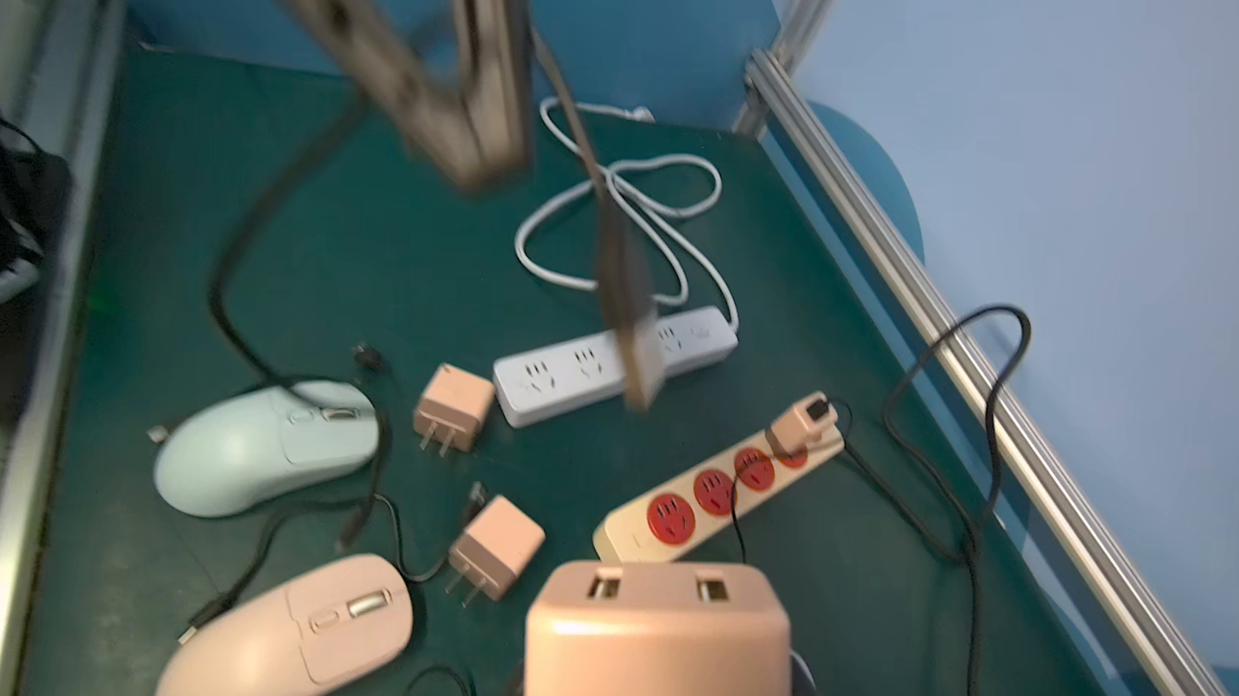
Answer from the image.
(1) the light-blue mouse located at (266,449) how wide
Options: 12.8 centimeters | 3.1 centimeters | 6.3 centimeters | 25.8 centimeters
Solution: 6.3 centimeters
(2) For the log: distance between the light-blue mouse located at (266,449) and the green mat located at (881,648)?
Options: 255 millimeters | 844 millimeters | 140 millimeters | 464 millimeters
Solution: 464 millimeters
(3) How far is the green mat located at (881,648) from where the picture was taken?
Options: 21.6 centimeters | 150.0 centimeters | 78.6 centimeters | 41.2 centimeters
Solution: 41.2 centimeters
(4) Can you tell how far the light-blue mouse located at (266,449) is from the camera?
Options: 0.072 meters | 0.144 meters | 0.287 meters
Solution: 0.287 meters
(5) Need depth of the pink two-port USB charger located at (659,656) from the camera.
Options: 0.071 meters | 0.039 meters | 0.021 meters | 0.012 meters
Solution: 0.071 meters
